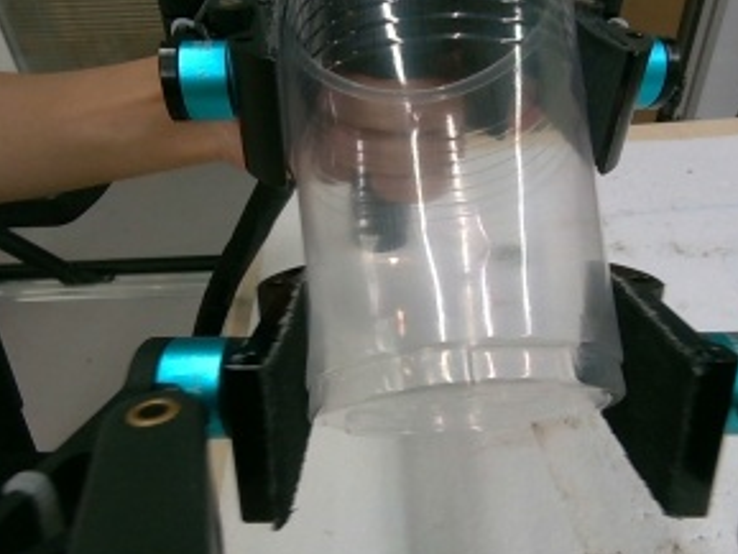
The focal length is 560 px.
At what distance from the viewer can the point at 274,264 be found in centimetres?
38.7

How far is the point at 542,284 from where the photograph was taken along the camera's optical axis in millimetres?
82

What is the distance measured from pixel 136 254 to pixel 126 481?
5.704ft

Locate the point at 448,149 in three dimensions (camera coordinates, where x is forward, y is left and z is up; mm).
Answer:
(84, -12, 19)

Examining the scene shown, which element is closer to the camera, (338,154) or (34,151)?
(338,154)

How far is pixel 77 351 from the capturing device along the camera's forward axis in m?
1.372

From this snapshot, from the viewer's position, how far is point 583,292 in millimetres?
85

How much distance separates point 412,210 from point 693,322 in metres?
0.281

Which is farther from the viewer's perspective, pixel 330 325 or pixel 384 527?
pixel 384 527

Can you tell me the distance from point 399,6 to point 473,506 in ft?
0.636

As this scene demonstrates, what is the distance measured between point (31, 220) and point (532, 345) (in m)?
0.402

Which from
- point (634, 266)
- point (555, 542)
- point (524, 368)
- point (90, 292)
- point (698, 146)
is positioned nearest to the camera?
point (524, 368)

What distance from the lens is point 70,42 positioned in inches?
87.61

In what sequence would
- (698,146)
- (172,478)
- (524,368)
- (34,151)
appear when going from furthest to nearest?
(698,146)
(34,151)
(524,368)
(172,478)

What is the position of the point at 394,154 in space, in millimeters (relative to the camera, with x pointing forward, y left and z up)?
(85, -4, 19)

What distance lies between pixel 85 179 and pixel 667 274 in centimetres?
35.1

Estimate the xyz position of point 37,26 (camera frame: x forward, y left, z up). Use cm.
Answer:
(217.0, 126.1, 95.3)

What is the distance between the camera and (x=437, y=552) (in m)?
0.206

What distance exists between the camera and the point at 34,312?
1513 millimetres

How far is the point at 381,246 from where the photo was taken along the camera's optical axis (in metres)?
0.085

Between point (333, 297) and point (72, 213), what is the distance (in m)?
0.367

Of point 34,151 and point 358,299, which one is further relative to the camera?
point 34,151

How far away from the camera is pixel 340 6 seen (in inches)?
3.56
